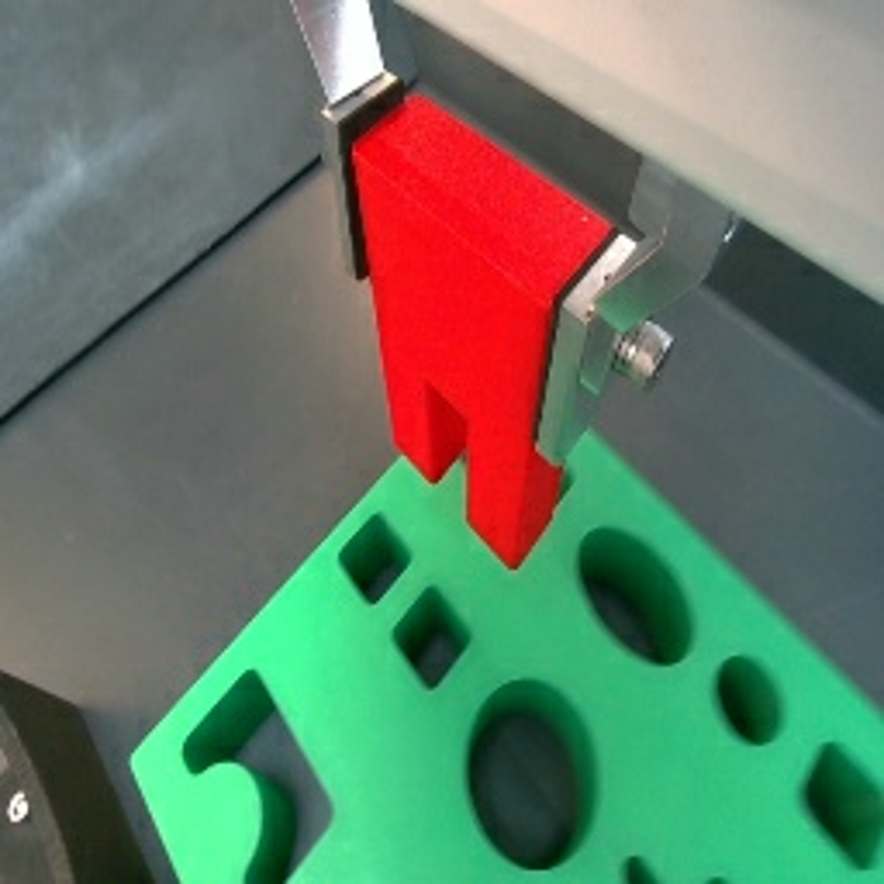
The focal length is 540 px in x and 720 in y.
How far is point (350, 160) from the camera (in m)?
0.136
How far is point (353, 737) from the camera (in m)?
0.219
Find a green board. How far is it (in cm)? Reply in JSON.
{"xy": [702, 737], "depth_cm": 21.1}
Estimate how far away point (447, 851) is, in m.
0.201
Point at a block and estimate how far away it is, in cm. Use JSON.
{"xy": [474, 257], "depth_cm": 11.7}
